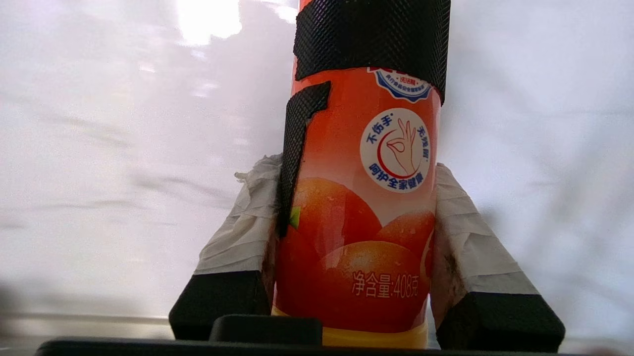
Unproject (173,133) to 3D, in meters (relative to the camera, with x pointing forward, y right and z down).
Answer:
(0.386, -0.174, -0.059)

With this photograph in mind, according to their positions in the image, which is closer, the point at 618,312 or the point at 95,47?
the point at 95,47

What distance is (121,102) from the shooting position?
0.365 metres

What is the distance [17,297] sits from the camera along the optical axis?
19.95 inches

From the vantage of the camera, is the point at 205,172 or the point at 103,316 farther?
the point at 103,316

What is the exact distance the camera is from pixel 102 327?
53.4 cm

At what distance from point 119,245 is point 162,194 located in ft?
0.383

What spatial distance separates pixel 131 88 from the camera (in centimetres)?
35.8

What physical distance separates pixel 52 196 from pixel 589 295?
80.0 centimetres

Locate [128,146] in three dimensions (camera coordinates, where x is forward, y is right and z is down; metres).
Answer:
(0.392, -0.233, -0.044)

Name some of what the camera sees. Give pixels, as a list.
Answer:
- orange dish-soap bottle (361, 223)

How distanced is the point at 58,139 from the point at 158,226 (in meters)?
0.160

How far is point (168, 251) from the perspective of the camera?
46.8 centimetres

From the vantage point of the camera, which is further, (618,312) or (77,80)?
(618,312)

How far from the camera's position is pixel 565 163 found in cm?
38.9

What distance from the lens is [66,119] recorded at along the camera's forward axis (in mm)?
373

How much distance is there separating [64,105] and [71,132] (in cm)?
3.3

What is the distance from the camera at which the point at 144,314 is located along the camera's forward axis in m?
0.528
